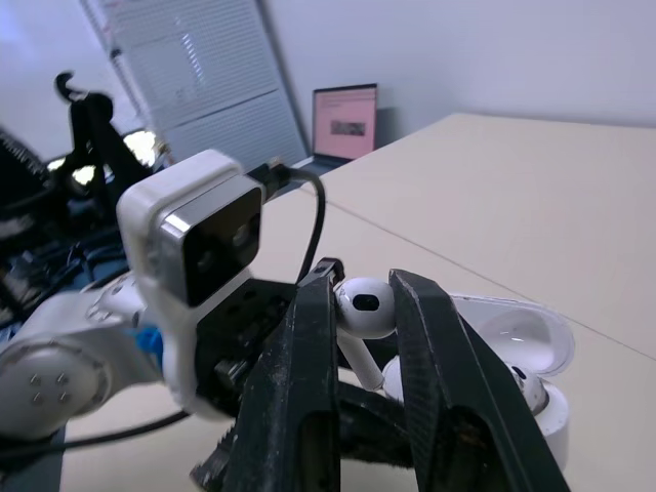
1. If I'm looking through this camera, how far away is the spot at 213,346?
15.5 cm
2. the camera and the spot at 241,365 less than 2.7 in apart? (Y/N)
N
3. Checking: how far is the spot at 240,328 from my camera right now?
15.3 cm
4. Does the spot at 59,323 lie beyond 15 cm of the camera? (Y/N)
Y
